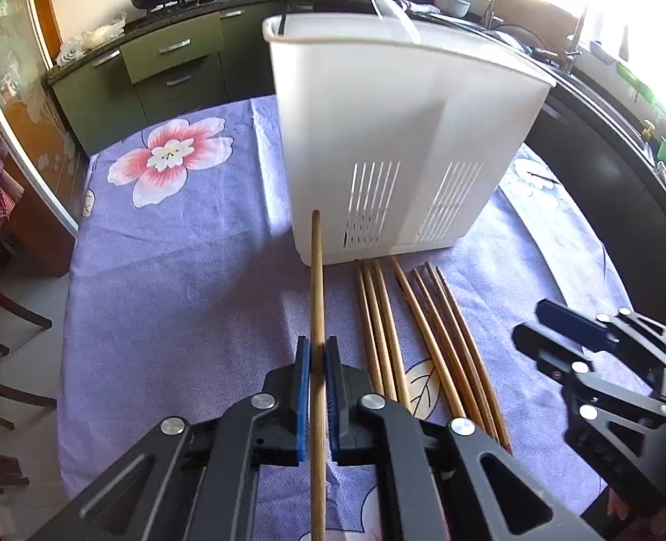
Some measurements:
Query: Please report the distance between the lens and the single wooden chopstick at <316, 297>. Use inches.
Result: 5.2 in
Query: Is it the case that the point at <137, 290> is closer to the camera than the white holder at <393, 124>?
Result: no
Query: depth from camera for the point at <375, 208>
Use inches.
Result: 6.3 in
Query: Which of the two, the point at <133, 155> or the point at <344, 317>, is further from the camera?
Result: the point at <133, 155>
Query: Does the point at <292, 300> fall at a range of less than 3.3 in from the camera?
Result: no
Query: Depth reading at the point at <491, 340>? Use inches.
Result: 7.4 in
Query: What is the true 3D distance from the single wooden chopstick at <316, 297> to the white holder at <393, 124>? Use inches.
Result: 3.3 in
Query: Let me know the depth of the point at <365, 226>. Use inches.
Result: 6.9 in
